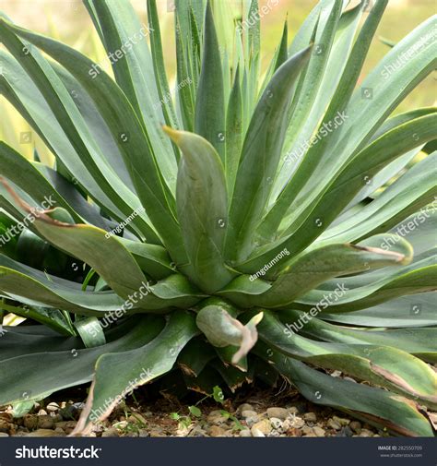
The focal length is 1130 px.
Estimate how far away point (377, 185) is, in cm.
239.3
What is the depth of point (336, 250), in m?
1.775
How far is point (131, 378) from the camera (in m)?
1.833
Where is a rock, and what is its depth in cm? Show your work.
Pixel: (45, 433)
Edges: (26, 435), (64, 434)
Size in pixels = sqrt((64 - 26)^2 + (435 - 434)^2) = 38 px
Actual size ≈ 6.6 cm
Depth = focal length * actual size / size in pixels = 1130 * 6.6 / 38 = 196.3 cm
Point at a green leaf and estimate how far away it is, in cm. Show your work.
Pixel: (261, 156)
Edges: (231, 259), (292, 56)
Size in pixels = sqrt((292 - 231)^2 + (259 - 56)^2) = 212 px
Actual size ≈ 36.2 cm
Depth = focal length * actual size / size in pixels = 1130 * 36.2 / 212 = 193.0 cm
